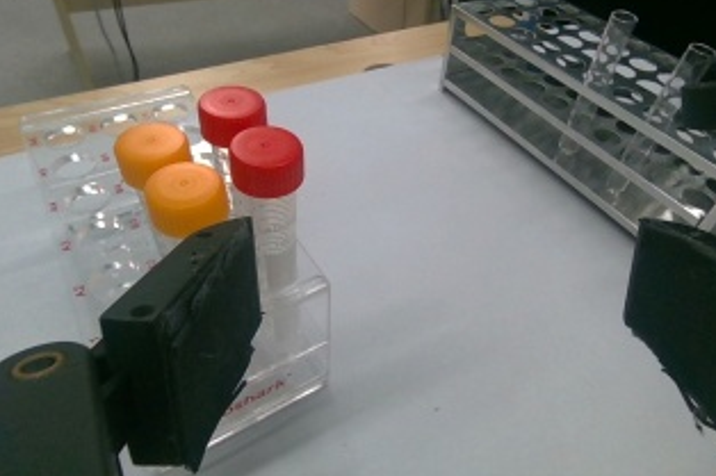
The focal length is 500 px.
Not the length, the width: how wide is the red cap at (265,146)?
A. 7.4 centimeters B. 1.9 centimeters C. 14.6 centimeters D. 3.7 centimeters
B.
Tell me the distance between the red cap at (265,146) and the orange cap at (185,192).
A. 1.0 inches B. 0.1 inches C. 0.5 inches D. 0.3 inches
A.
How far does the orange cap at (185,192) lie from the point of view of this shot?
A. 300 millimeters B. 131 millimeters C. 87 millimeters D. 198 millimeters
B.
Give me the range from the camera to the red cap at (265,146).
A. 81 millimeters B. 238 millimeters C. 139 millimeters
C.
